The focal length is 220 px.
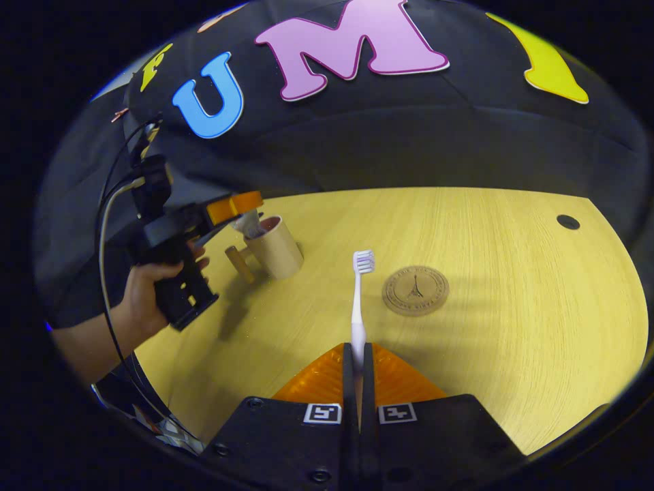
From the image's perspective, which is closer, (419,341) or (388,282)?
(419,341)

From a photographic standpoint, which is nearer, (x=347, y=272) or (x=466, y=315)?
(x=466, y=315)

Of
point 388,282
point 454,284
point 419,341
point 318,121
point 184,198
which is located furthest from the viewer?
point 184,198

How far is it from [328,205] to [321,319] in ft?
1.16

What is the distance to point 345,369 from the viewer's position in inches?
3.98

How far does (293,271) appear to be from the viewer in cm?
37.4

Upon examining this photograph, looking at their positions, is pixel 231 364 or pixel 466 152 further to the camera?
pixel 466 152

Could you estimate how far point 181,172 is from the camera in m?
0.70

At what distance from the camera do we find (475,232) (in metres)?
0.31

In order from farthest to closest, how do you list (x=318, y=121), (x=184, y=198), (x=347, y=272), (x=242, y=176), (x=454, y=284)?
(x=184, y=198) > (x=242, y=176) > (x=318, y=121) > (x=347, y=272) > (x=454, y=284)

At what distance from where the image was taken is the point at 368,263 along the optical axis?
177 mm

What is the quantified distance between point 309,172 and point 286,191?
5.03 inches

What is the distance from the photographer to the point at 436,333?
0.20 m

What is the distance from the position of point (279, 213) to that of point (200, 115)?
45.8cm

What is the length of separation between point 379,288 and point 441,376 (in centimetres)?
16.0

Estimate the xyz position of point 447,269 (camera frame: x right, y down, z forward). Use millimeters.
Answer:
(169, 38, 275)

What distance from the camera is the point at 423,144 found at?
1.254ft

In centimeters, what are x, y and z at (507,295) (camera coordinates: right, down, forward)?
(22.4, 7.1, 20.0)

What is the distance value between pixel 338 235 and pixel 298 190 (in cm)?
30.1

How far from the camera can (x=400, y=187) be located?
51.1 centimetres

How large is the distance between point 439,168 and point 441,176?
0.03 metres

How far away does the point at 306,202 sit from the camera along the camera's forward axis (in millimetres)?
607

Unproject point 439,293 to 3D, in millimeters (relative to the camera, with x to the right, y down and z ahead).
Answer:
(142, 70, 248)
